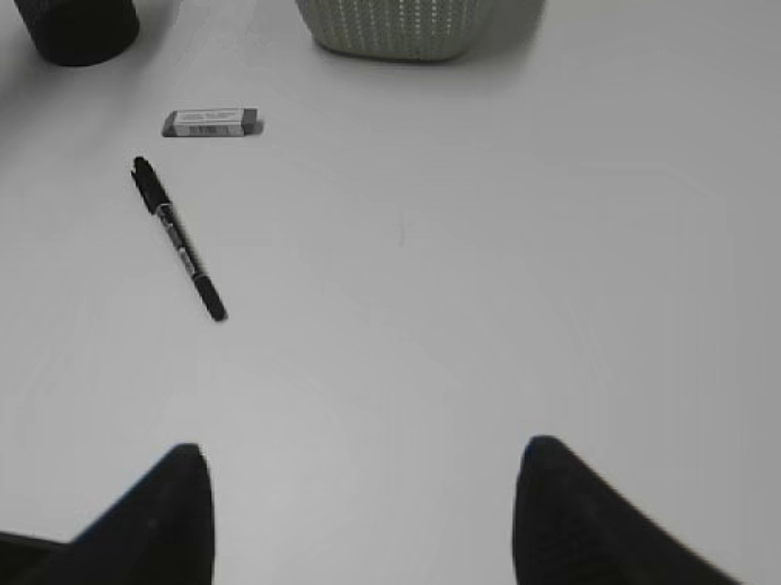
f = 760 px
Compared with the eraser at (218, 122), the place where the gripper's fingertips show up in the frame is lower.
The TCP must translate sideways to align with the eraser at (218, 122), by 88 mm to the left.
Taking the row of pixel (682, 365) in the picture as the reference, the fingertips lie below it.
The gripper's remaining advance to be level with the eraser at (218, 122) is 409 mm.
